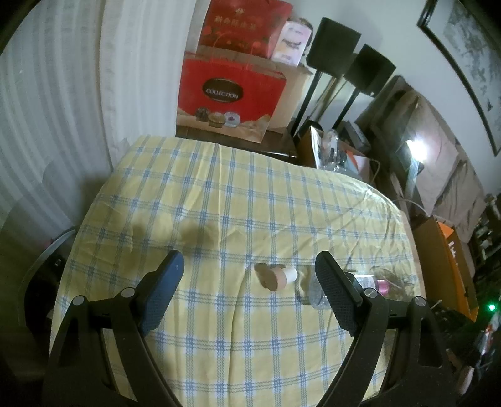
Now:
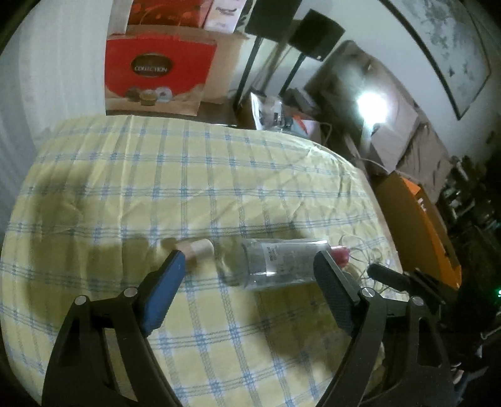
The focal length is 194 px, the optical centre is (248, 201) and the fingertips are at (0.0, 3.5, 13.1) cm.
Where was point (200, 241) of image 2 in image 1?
[289, 269]
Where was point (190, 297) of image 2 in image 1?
[273, 311]
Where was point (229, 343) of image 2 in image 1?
[295, 348]
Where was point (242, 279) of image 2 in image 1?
[313, 299]
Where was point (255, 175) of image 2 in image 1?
[325, 216]
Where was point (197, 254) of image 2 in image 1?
[288, 279]
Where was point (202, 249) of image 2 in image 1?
[291, 275]
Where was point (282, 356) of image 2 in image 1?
[329, 362]
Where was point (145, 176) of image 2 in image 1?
[239, 208]
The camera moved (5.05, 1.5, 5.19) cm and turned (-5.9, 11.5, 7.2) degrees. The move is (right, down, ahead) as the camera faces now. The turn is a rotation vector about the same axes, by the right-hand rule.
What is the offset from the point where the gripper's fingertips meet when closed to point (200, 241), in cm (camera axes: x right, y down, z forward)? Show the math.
Same point in image 1: (289, 269)
Lens distortion: too large to triangulate
Estimated depth ≈ 15.9 cm
Right of the camera ≈ -4.1 cm
Down from the camera ≈ 3.4 cm
Offset = (right, down, depth) − fingertips = (-4.1, 3.4, 15.9) − (0.0, 3.5, 13.1) = (-4.1, -0.1, 2.8) cm
Would the fingertips close on that exact spot? no
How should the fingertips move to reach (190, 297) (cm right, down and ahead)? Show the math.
Same point in image 1: (273, 311)
Lens distortion: too large to triangulate
Estimated depth ≈ 14.1 cm
Right of the camera ≈ -4.8 cm
Down from the camera ≈ 8.0 cm
Offset = (right, down, depth) − fingertips = (-4.8, 8.0, 14.1) − (0.0, 3.5, 13.1) = (-4.8, 4.5, 1.0) cm
Would the fingertips close on that exact spot? no
